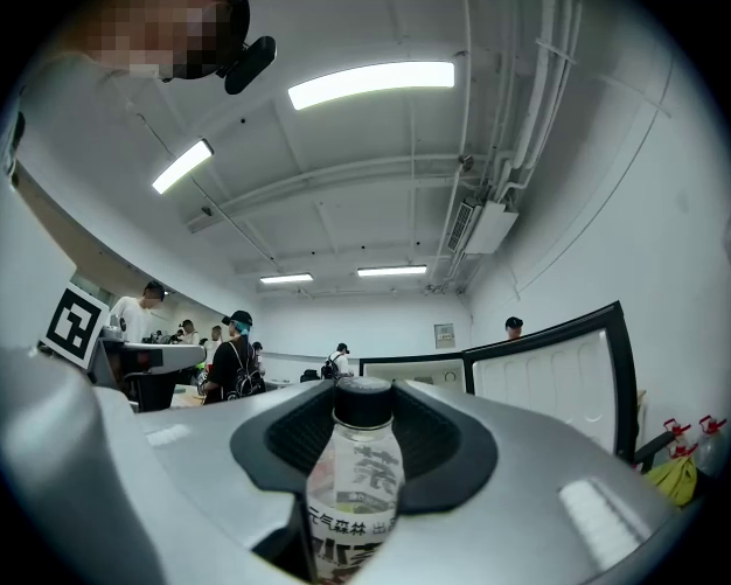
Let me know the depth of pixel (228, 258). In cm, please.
about 377.0cm
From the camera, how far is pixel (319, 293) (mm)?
about 4762mm
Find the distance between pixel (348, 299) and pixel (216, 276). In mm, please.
about 3431mm
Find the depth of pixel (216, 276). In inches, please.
about 138.2in
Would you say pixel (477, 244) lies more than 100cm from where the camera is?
yes
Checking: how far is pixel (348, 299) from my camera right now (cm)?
about 474.9cm
